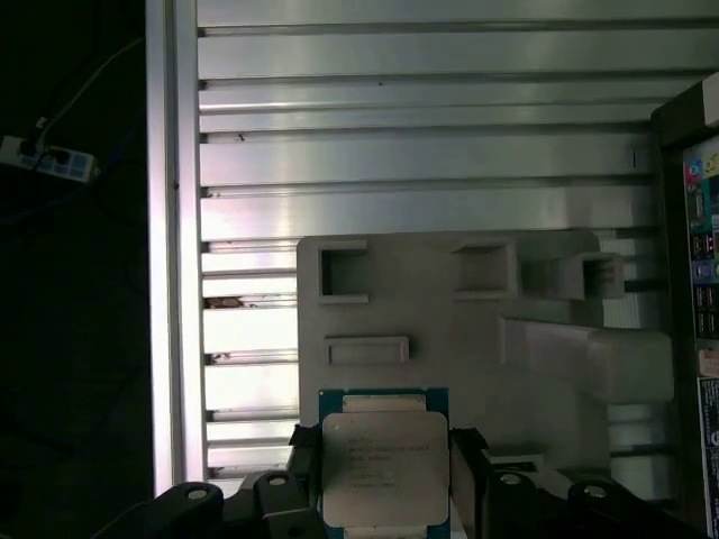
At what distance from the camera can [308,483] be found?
0.119 meters

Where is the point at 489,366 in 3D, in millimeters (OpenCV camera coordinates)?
(91, 65, 312)

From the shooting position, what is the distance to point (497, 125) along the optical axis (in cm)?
32.7

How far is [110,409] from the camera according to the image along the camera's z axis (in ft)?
3.639

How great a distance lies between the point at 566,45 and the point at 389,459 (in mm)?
333

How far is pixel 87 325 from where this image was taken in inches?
43.86

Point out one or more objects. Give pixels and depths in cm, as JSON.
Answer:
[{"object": "cpu", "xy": [384, 469], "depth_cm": 14.3}]

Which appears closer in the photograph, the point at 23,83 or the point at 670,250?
the point at 670,250

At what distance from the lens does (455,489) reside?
135 millimetres

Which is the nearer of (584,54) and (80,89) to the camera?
(584,54)

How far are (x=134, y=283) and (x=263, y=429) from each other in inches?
37.74

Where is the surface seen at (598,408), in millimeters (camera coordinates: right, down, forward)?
(171, 95, 315)

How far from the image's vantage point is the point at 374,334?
1.019 feet

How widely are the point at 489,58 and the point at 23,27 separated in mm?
1373

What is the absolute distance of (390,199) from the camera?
32.1 cm

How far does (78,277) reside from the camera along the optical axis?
1.117 m

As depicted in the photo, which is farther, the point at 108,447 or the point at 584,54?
the point at 108,447

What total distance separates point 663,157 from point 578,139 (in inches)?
2.29
